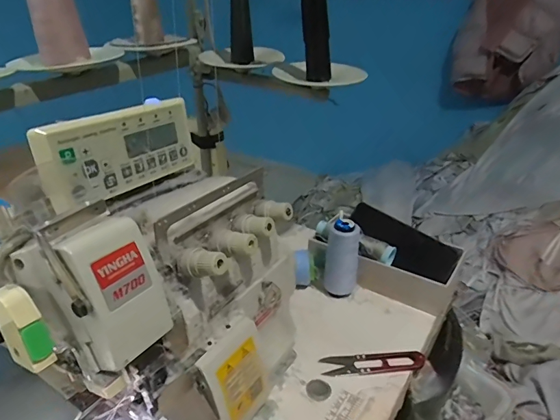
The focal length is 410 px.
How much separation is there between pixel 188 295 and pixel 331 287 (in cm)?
30.0

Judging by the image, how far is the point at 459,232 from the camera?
162.4cm

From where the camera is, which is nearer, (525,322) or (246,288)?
(246,288)

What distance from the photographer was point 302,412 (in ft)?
1.354

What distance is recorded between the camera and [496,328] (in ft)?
4.440

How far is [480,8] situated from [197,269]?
1.719m

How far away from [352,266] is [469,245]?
1203 mm

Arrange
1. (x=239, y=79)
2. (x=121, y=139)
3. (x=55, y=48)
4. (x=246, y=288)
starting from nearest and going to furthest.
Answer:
1. (x=121, y=139)
2. (x=246, y=288)
3. (x=55, y=48)
4. (x=239, y=79)

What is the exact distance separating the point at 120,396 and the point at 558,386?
3.977 ft

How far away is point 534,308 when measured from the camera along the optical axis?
1.279 m

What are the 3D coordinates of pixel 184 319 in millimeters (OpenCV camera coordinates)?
(-73, 83, 309)

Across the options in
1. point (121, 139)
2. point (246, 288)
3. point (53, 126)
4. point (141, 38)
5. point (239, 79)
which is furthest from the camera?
point (239, 79)

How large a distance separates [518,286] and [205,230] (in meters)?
1.426

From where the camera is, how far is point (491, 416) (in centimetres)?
90.8

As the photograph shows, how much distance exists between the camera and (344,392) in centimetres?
43.7

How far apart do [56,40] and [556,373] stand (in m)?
1.389

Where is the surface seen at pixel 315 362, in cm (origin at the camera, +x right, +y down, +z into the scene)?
(4.2, 17.7, 47.0)

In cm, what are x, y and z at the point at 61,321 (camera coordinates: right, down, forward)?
(-13.7, 7.1, 25.6)

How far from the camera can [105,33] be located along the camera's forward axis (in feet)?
2.397

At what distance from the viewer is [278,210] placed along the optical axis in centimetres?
36.8

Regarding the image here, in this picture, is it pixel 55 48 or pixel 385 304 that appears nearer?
pixel 55 48

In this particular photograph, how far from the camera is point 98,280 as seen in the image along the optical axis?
0.237 meters

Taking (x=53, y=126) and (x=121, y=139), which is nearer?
(x=53, y=126)
